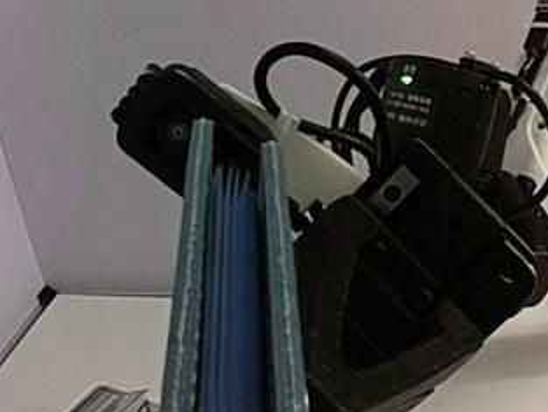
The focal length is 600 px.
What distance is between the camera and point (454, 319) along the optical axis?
0.18 meters

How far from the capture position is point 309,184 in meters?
0.22

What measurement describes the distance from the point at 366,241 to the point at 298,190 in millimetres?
49

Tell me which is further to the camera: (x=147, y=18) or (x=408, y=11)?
(x=147, y=18)

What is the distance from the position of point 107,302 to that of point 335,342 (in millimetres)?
752

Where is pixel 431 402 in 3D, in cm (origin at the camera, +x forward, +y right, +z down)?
(58.8, 16.4, 20.5)

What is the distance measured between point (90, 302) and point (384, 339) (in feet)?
2.43

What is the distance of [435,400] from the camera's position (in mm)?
590

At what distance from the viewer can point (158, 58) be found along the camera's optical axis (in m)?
0.72

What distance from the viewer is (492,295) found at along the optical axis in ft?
0.61

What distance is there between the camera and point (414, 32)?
66.3cm

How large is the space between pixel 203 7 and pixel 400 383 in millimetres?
616

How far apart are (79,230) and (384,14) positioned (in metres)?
0.53

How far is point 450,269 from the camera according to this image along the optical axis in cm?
19.7

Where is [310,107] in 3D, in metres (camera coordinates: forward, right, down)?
(0.724, 0.045, -0.119)

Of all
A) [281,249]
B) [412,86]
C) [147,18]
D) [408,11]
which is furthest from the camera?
[147,18]

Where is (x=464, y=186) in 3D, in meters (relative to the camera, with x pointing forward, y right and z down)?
(0.194, 0.064, -0.005)

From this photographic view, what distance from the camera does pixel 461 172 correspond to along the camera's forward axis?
0.812ft

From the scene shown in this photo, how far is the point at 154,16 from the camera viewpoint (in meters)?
0.70

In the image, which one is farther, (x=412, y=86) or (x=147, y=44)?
(x=147, y=44)

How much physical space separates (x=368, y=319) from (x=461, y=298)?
0.03 metres

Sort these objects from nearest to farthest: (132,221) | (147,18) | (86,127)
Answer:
1. (147,18)
2. (86,127)
3. (132,221)

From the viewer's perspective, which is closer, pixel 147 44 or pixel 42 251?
pixel 147 44
